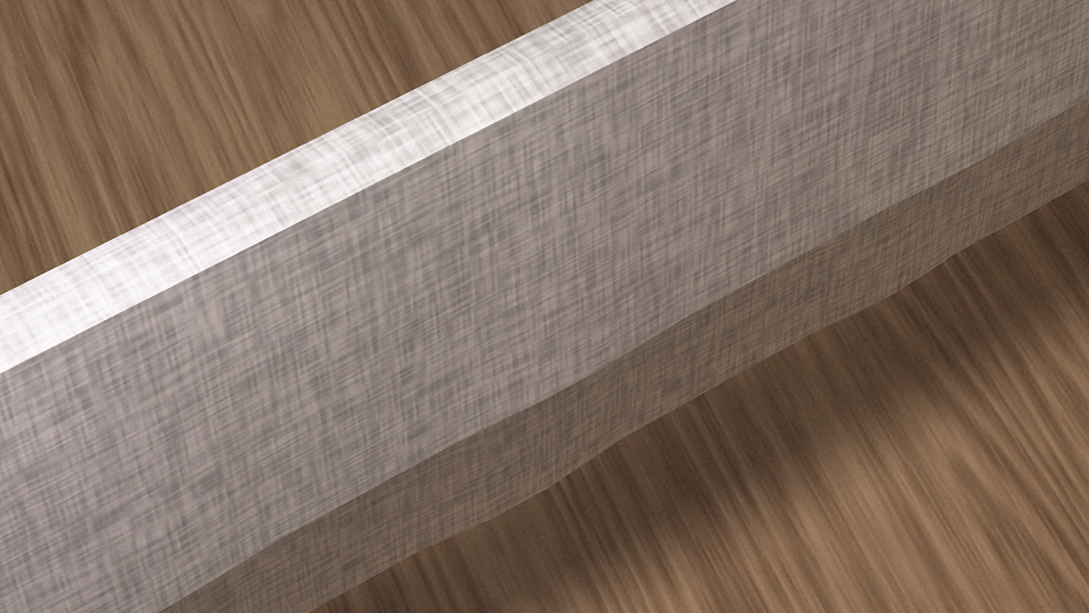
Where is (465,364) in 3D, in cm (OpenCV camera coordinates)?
(-1.8, 1.3, 63.4)

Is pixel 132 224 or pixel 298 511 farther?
pixel 132 224

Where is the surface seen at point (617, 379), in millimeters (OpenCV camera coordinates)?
(19, 19, 728)

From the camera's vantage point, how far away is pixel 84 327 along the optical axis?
551 millimetres

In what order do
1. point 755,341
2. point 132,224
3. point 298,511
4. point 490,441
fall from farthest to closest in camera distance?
point 132,224 → point 755,341 → point 490,441 → point 298,511

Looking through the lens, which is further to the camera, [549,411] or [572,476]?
[572,476]

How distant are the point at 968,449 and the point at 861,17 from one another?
23.6 centimetres

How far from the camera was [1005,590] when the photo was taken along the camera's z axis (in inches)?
31.77

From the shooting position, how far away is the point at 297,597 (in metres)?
0.71

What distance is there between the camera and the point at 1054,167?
0.79 meters

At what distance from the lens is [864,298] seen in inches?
30.47

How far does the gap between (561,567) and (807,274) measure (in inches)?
4.95

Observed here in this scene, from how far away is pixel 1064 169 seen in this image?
31.19 inches

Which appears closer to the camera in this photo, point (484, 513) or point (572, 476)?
point (484, 513)

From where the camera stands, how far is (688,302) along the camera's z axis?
26.44 inches

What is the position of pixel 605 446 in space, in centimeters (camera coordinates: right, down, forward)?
(1.6, 3.8, 74.9)

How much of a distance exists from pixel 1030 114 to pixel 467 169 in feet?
0.60

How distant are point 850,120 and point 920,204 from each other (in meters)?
0.10

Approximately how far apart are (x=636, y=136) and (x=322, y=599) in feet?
0.56

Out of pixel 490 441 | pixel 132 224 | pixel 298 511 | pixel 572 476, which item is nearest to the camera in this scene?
pixel 298 511

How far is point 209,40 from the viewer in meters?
0.95

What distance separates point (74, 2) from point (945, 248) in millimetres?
337

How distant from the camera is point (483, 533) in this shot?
2.698 feet
